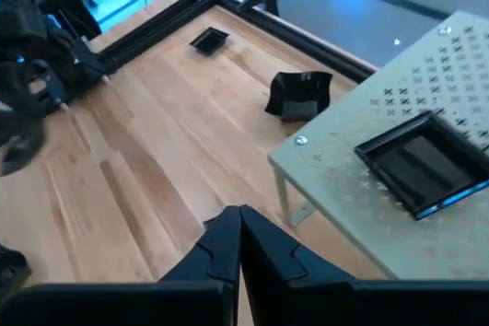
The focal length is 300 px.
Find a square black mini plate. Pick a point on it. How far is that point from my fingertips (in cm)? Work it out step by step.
Where the fingertips would meet: pixel (242, 217), depth ≈ 10.9 cm
Square black mini plate: pixel (430, 166), depth ≈ 19.5 cm
Ahead = object depth − fingertip depth = 19.5 − 10.9 = 8.6 cm
Right of the fingertips ≈ 13.2 cm
Down from the fingertips ≈ -1.9 cm
Straight-line distance = √(ahead² + right² + down²) = √(8.6² + 13.2² + (-1.9)²) = 15.9 cm
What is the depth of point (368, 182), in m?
0.216
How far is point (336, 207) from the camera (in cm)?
21.4
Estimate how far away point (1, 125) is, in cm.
62.3
